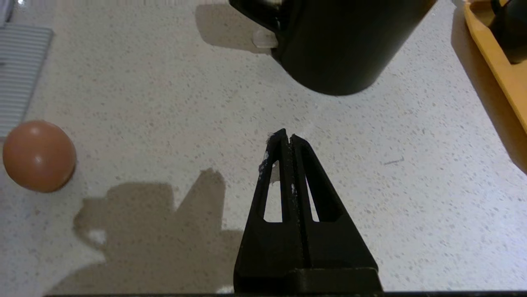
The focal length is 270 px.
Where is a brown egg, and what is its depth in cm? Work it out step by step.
Position in the image: (39, 156)
Endpoints: (25, 188), (53, 124)
Span in the image = sqrt((53 - 25)**2 + (188 - 124)**2) = 70 px
Physical span ~ 5.4 cm
Distance from the camera = focal length * physical span / span in the image = 270 * 5.4 / 70 = 20.8 cm
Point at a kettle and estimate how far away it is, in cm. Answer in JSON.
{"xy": [346, 45], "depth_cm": 23.8}
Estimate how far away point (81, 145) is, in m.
0.248
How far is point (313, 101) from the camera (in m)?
0.299
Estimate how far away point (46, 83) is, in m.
0.263
